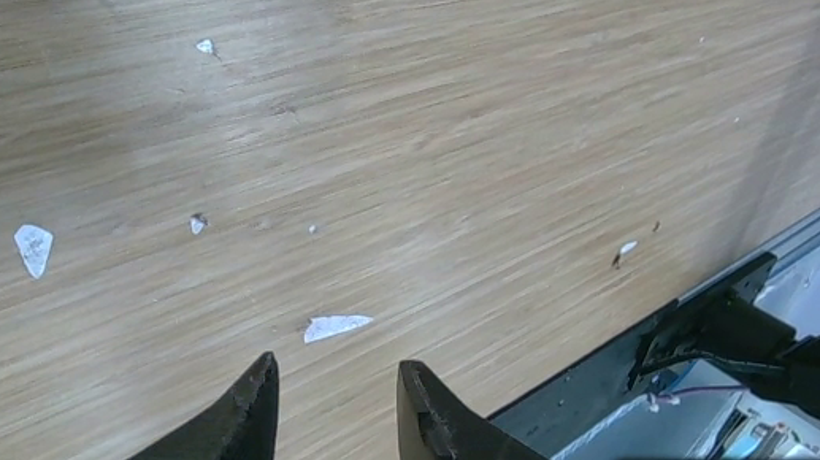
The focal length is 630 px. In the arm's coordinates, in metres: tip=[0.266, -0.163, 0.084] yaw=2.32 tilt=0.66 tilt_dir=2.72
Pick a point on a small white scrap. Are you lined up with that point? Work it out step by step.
Small white scrap: pixel (34, 241)
Where the gripper would land if lowered straight down: (207, 232)
Offset right in the image ≈ -0.049 m
Offset up in the image ≈ 0.014 m
Image right, in the arm's axes = (cos(yaw), sin(yaw)) = (cos(2.32), sin(2.32)) = (-0.681, 0.732)
Image up, in the arm's axes = (-sin(yaw), cos(yaw)) = (-0.732, -0.681)
Move = offset right × image right + offset up × image up = -0.049 × (-0.681, 0.732) + 0.014 × (-0.732, -0.681) = (0.023, -0.045) m
New position = tip + move = (0.266, -0.163) + (0.023, -0.045) = (0.289, -0.208) m
Distance to move = √(0.023² + (-0.045)²) = 0.051 m
Lined up (within 0.02 m)? 0.051 ≥ 0.02, so no
